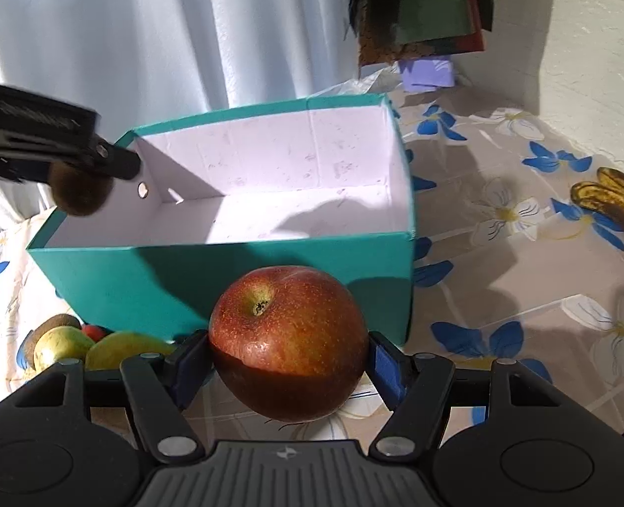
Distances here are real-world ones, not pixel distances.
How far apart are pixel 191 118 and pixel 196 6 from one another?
24.0 cm

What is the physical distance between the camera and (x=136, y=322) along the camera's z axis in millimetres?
275

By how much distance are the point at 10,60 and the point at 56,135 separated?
1.442 feet

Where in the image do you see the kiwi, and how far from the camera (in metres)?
(80,193), 0.173 metres

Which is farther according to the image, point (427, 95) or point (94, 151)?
point (427, 95)

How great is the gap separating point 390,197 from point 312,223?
87 mm

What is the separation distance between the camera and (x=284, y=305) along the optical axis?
0.360ft

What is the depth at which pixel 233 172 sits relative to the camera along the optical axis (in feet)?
1.350

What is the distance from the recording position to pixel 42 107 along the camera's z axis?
10.9cm

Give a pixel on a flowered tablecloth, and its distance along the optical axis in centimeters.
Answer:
(530, 293), 27.3 centimeters

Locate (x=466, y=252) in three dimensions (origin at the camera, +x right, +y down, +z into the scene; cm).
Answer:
(14.0, -0.1, 31.7)

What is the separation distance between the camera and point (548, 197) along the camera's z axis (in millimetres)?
352

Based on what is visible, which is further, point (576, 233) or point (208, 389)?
point (576, 233)

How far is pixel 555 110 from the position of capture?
445 millimetres

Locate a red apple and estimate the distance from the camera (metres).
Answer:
[289, 338], 0.105 metres

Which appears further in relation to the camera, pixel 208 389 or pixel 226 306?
pixel 208 389

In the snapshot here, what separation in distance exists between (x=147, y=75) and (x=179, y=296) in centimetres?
42.2

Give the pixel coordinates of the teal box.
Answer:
[190,276]

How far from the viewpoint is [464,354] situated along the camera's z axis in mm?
247

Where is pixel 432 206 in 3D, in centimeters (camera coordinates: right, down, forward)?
(12.5, -4.8, 36.7)

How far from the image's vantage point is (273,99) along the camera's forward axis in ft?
1.938
